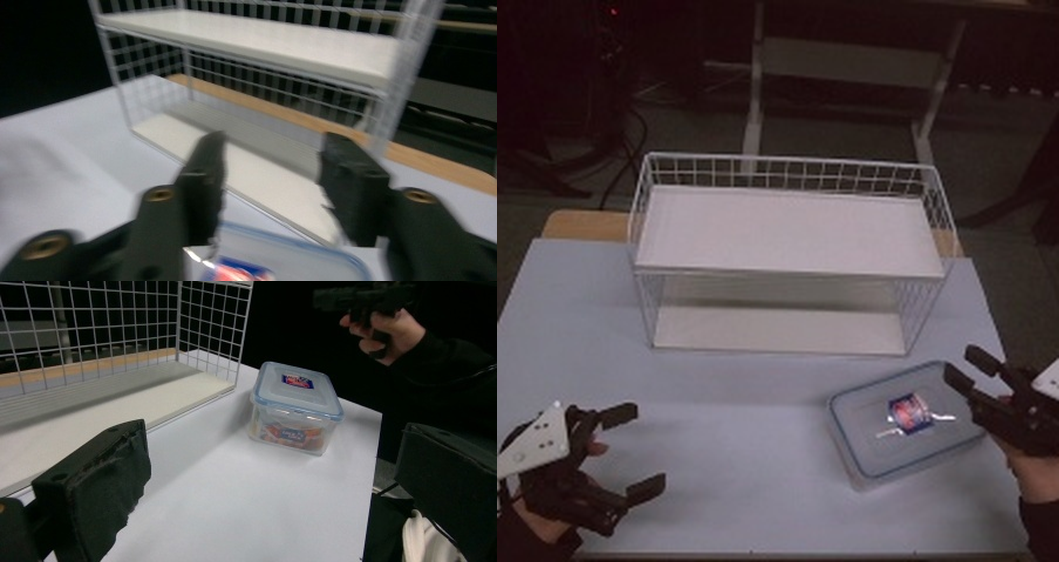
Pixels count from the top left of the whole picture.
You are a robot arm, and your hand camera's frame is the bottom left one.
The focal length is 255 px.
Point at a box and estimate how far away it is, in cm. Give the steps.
Position in the image: (295, 405)
Endpoints: (251, 397), (340, 420)
Span in pixels = √((340 - 251)² + (420 - 397)²) = 92 px
Real span ≈ 11.8 cm
Distance = focal length · real span / span in pixels = 255 · 11.8 / 92 = 32.7 cm
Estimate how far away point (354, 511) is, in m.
0.28
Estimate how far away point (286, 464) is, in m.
0.33
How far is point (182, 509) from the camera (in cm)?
23.6
